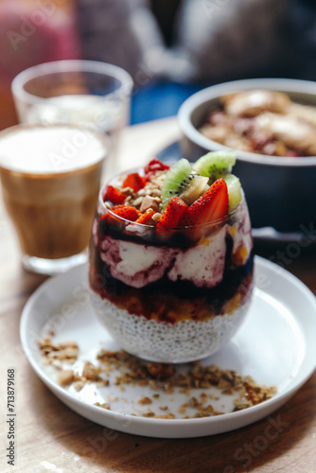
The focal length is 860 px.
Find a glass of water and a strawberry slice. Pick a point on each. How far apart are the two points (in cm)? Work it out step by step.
Glass of water: pixel (76, 97), depth ≈ 72.8 cm
Strawberry slice: pixel (208, 205), depth ≈ 45.4 cm
Gap in the image plane ≈ 14.0 cm
Depth gap = 72.8 - 45.4 = 27.4 cm
Distance = √(gap in the image plane² + depth gap²) = √(14.0² + 27.4²) = 30.8 cm
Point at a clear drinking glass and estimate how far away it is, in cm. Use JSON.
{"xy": [171, 283], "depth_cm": 45.8}
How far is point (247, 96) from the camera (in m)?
0.711
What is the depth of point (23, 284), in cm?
59.2
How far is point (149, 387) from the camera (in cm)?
48.8
